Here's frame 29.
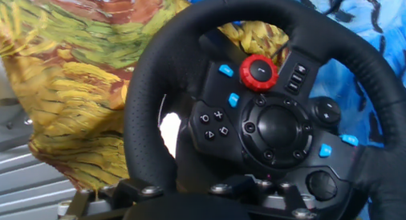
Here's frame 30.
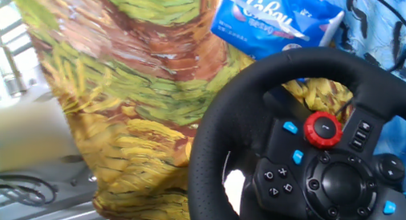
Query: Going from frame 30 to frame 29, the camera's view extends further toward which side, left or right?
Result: right
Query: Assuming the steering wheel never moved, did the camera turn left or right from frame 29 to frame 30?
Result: left
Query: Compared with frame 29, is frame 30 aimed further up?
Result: yes
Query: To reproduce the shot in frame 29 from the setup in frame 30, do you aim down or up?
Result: down
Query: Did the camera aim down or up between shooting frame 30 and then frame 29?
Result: down
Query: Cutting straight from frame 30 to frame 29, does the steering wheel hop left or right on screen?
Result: left
